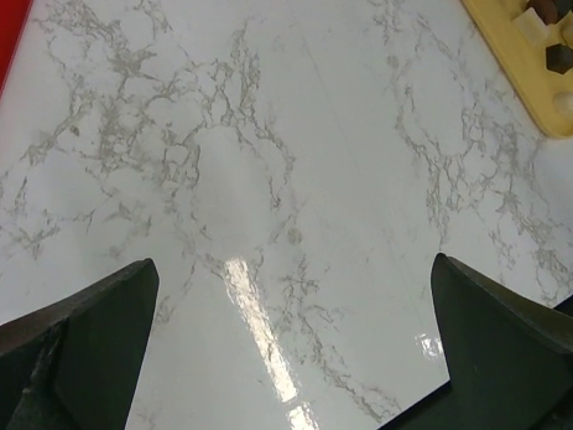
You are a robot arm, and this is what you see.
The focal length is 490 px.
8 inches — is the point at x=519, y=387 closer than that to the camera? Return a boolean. True
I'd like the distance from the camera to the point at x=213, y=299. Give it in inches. The camera is 14.0 inches from the point at x=213, y=299.
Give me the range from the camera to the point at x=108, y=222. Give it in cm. It's roughly 33.7 centimeters from the lens.
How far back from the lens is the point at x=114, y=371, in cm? Around 11.6 centimeters.
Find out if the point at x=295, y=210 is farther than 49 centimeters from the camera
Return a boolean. False
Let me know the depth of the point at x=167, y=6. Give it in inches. It's 14.8 inches away.
